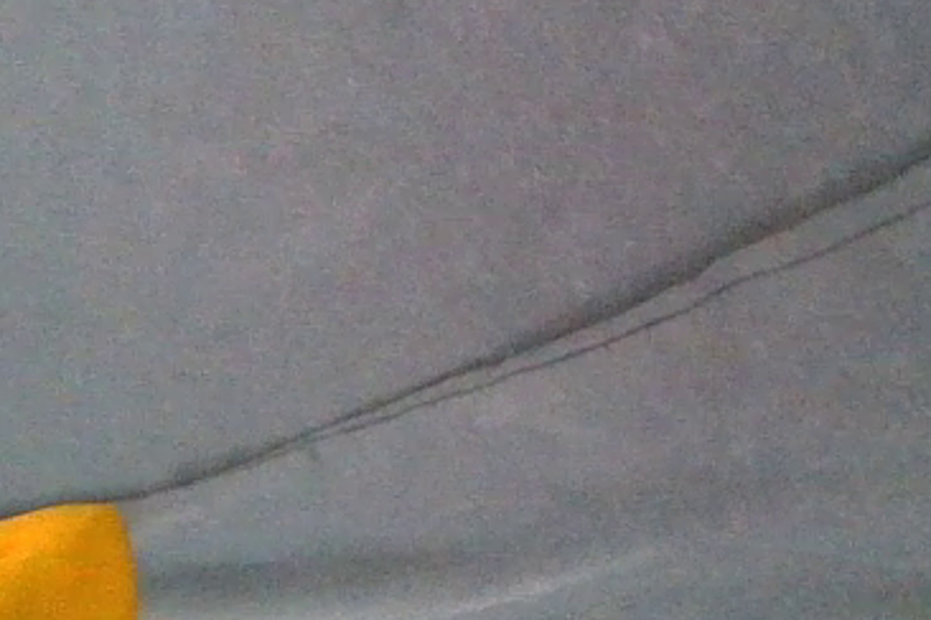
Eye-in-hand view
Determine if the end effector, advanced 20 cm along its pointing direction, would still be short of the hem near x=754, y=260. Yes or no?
no
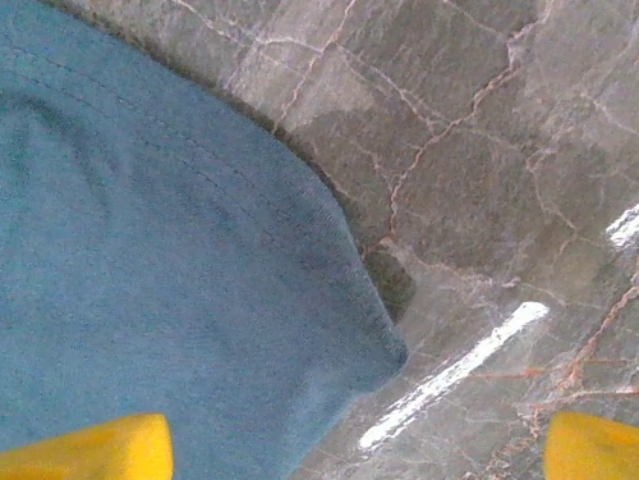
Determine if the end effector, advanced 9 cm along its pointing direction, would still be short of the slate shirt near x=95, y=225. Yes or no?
no
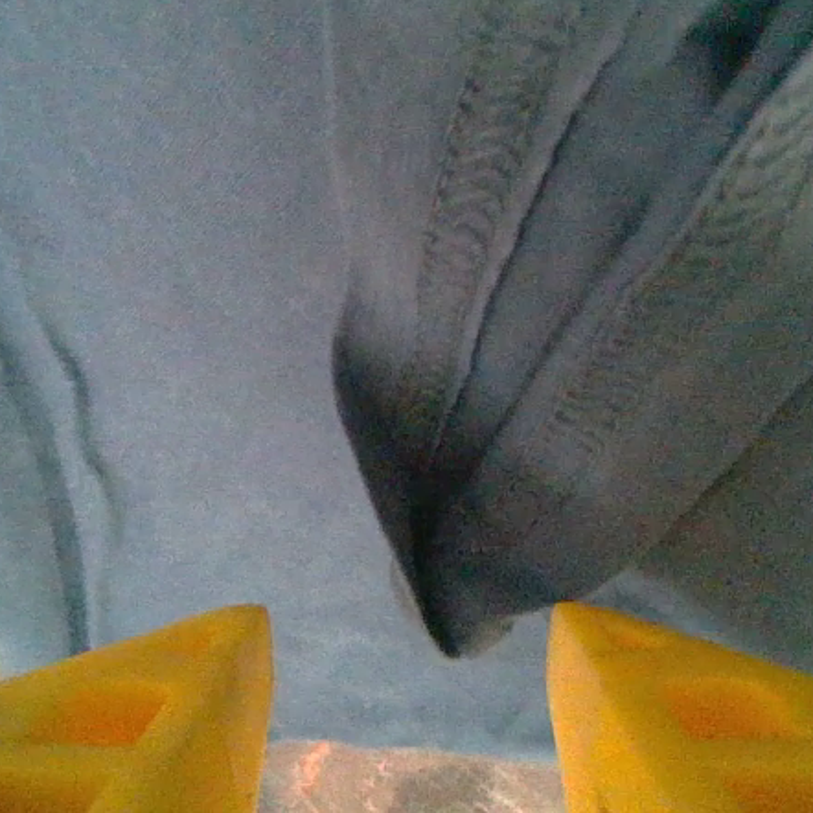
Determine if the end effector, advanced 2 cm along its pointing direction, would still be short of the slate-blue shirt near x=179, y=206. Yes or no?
yes
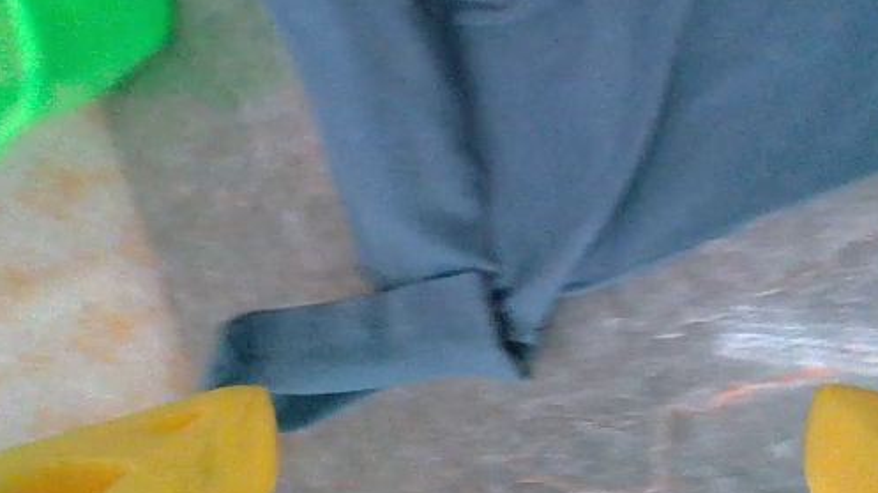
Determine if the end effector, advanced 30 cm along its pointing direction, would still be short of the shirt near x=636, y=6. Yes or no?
no
